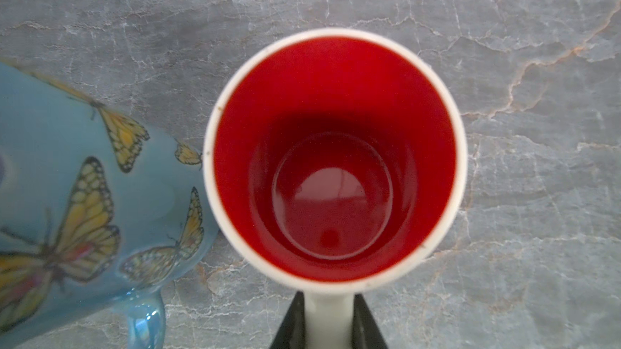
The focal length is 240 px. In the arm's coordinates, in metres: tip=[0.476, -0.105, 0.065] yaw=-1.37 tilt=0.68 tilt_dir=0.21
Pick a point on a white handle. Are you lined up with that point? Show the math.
White handle: at (327, 322)
Going straight down, the gripper lands at: (329, 296)
Gap right in the picture ≈ -0.001 m
Gap up in the picture ≈ -0.003 m
Picture right, in the arm's axes = (cos(yaw), sin(yaw)) = (cos(-1.37), sin(-1.37)) = (0.199, -0.980)
Picture up, in the arm's axes = (-sin(yaw), cos(yaw)) = (0.980, 0.199)
Move = gap right · picture right + gap up · picture up = -0.001 · (0.199, -0.980) + (-0.003) · (0.980, 0.199) = (-0.003, 0.000) m
Target = tip + move = (0.476, -0.105) + (-0.003, 0.000) = (0.473, -0.105) m
Distance to move = √((-0.003)² + 0.000²) = 0.003 m
Lined up (within 0.02 m)? 0.003 < 0.02, so yes
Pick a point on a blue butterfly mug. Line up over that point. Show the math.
Blue butterfly mug: at (82, 186)
Going straight down, the gripper lands at: (329, 296)
Gap right in the picture ≈ -0.072 m
Gap up in the picture ≈ 0.038 m
Picture right, in the arm's axes = (cos(yaw), sin(yaw)) = (cos(-1.37), sin(-1.37)) = (0.199, -0.980)
Picture up, in the arm's axes = (-sin(yaw), cos(yaw)) = (0.980, 0.199)
Move = gap right · picture right + gap up · picture up = -0.072 · (0.199, -0.980) + 0.038 · (0.980, 0.199) = (0.023, 0.078) m
Target = tip + move = (0.476, -0.105) + (0.023, 0.078) = (0.499, -0.027) m
Distance to move = √(0.023² + 0.078²) = 0.081 m
Lined up to begin with (within 0.02 m)? 0.081 ≥ 0.02, so no
